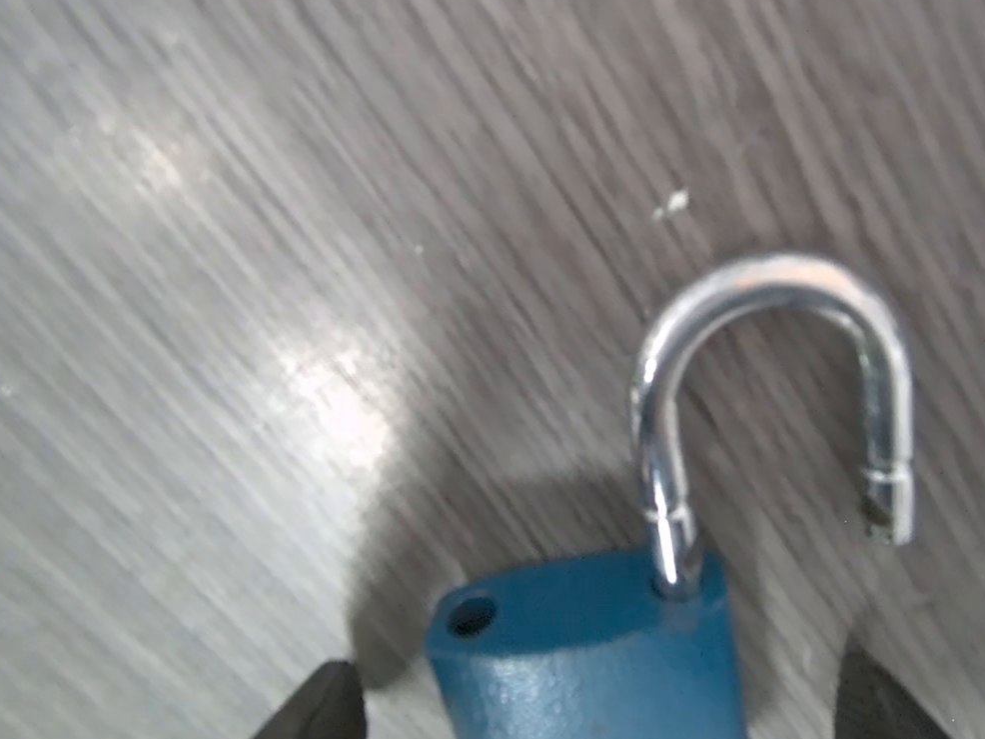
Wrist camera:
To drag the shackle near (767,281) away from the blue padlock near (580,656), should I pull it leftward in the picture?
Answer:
no
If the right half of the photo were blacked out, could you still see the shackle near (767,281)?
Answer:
no
